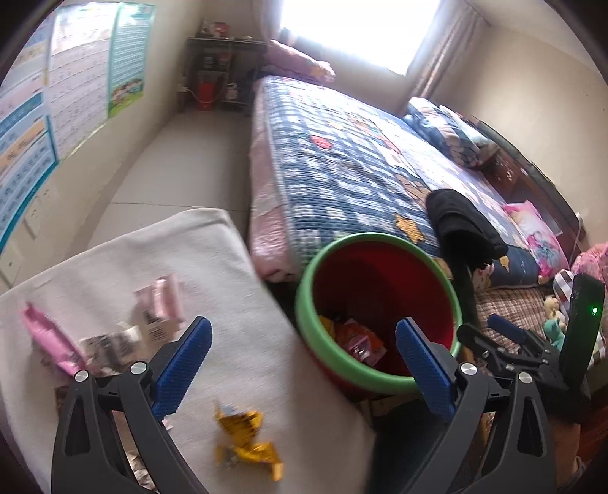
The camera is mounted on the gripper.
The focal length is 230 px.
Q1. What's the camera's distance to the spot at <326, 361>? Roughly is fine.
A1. approximately 23 centimetres

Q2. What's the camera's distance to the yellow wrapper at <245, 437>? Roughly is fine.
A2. approximately 19 centimetres

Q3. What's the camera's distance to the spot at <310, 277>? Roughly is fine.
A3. approximately 29 centimetres

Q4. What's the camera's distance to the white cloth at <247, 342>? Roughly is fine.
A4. approximately 28 centimetres

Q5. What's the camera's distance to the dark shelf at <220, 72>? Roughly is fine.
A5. approximately 154 centimetres

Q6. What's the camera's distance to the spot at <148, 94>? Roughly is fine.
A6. approximately 92 centimetres

